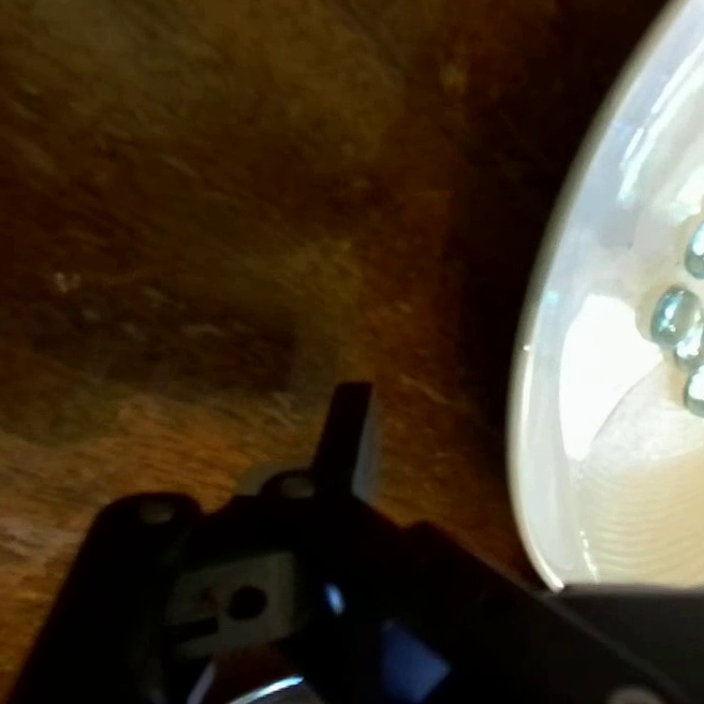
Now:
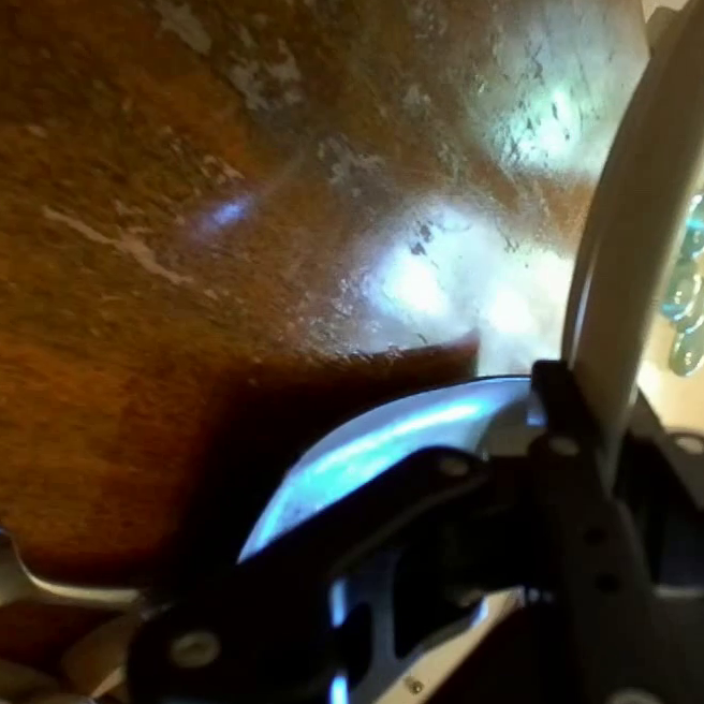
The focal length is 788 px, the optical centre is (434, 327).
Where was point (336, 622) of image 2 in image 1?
on the gripper
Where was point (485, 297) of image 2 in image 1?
out of view
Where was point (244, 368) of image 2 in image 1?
hidden
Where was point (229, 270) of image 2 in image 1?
hidden
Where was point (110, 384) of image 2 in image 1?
hidden
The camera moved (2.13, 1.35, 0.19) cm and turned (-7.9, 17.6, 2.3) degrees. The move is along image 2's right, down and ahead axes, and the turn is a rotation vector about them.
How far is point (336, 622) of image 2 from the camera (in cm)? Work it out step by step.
In image 1: it moves with the camera, so can't triangulate
Depth: about 9.3 cm
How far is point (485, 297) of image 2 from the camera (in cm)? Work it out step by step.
In image 1: out of view, so can't triangulate
Depth: about 37.4 cm
